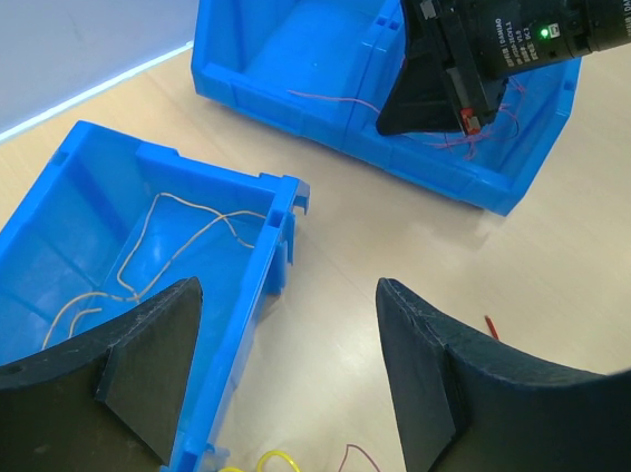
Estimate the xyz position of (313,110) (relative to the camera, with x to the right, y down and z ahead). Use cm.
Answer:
(-0.2, -10.6, 36.8)

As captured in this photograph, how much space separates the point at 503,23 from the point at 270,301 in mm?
244

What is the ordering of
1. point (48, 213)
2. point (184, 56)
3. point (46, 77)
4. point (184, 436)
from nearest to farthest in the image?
1. point (184, 436)
2. point (48, 213)
3. point (46, 77)
4. point (184, 56)

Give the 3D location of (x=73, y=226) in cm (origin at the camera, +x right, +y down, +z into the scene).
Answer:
(-16.2, -0.6, 28.6)

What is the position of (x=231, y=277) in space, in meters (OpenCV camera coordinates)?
(-0.068, 0.034, 0.353)

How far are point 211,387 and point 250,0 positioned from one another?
35.0 centimetres

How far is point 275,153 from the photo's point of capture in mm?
419

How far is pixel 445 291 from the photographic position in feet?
1.191

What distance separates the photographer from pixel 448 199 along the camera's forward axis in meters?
0.406

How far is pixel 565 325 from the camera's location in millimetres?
356

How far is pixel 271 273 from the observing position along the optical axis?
303 millimetres

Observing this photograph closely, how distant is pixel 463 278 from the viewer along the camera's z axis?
36.9 centimetres

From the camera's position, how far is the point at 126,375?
3.46 inches

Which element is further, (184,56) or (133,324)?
(184,56)

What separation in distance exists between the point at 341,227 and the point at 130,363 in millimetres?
303

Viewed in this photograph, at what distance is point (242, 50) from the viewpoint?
16.81 inches

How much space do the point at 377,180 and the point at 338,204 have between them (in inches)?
1.82

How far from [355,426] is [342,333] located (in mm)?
68

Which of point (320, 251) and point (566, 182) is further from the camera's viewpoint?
point (566, 182)

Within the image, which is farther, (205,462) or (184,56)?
(184,56)

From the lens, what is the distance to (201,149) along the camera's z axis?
415mm

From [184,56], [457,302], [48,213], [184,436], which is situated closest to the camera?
[184,436]

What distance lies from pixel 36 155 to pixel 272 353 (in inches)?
11.50
